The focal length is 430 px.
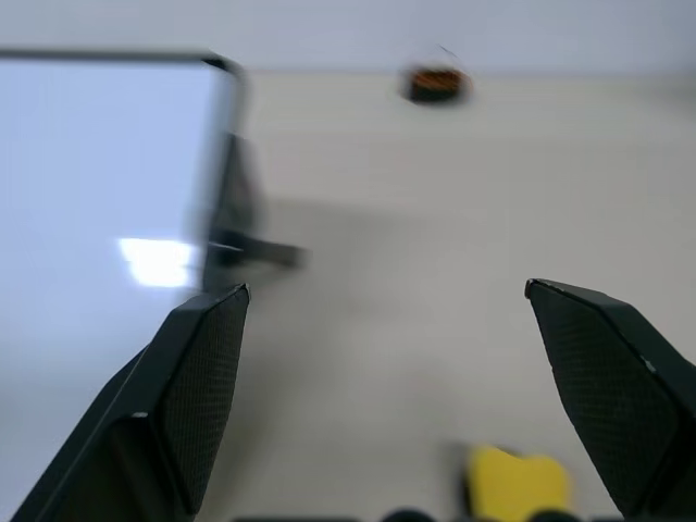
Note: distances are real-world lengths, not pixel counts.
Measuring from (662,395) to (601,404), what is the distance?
17 mm

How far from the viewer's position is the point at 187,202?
181 millimetres

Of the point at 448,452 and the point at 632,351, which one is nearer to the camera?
the point at 632,351

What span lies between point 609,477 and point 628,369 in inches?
0.84

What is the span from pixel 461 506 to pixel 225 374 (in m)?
0.134

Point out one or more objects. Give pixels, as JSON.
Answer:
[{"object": "eraser", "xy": [520, 476]}]

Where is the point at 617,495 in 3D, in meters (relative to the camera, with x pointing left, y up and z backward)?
(-0.047, -0.040, -0.072)

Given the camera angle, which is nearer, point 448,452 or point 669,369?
point 669,369

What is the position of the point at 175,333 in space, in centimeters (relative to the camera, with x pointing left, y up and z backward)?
(2.8, -1.2, -7.1)

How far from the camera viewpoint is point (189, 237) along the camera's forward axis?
6.98 inches

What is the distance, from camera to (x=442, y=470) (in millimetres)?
180

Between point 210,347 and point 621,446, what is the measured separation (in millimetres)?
73

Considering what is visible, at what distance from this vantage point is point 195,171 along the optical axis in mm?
184

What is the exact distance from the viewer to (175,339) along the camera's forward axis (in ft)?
0.229

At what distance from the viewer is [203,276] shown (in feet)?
0.568

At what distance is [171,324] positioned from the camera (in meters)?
0.074

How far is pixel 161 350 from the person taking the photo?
68mm

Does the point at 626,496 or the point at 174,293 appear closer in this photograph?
the point at 626,496
